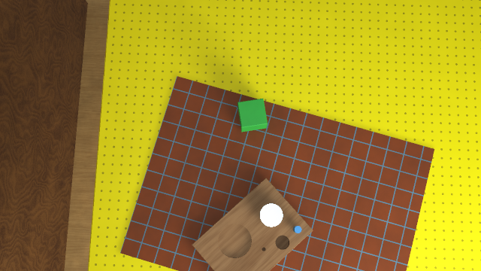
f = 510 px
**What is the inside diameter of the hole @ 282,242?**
0.8 in.

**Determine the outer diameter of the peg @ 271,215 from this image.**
1.3 in.

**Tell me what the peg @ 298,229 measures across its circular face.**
0.4 in.

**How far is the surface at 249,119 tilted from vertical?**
90 deg.

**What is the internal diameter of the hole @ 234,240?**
2.0 in.

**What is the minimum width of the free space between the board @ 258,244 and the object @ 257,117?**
3.0 in.

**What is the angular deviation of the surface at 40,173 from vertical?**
0 deg.

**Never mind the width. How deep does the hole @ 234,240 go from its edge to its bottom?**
0.2 in.

